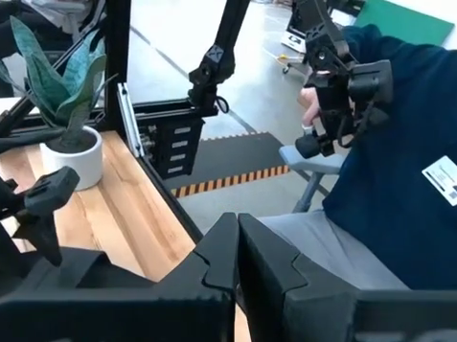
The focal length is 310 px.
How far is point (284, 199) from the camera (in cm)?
203.1
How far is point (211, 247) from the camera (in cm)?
7.7
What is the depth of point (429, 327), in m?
0.04
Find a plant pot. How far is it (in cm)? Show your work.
Pixel: (84, 162)
Endpoints: (46, 173), (101, 151)
Size in pixels = √((101 - 46)² + (173 - 151)²) = 59 px
True size ≈ 9.6 cm
Depth = focal length × true size / size in pixels = 310 × 9.6 / 59 = 50.4 cm
